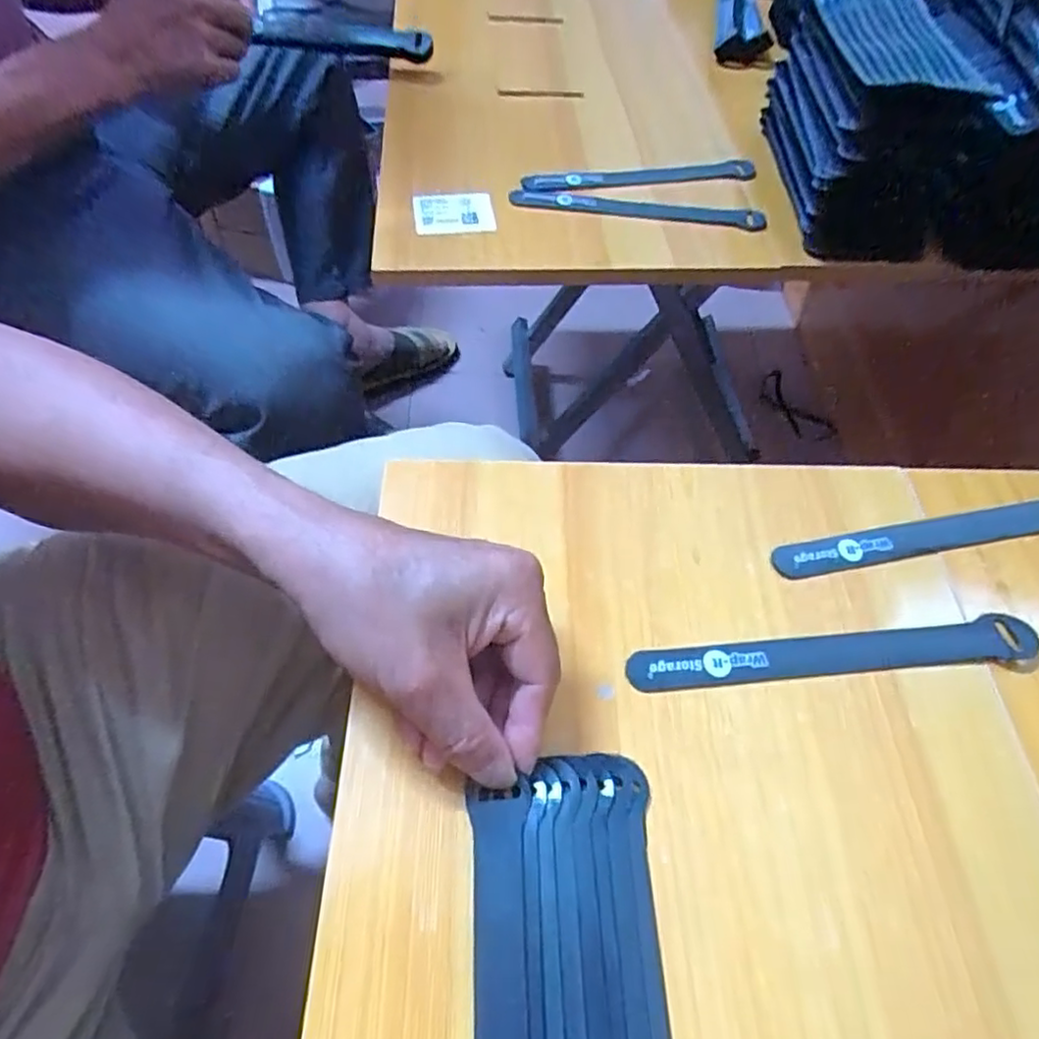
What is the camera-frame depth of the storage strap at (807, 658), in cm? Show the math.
Opposite edges: (624, 668), (1038, 639)
Actual size parallel to the image plane ≈ 19.9 cm
Size in pixels = √((1038 - 624)² + (668 - 639)²) = 415 px
Focal length ≈ 660 px
Depth = focal length × actual size / size in pixels = 660 × 19.9 / 415 = 31.6 cm
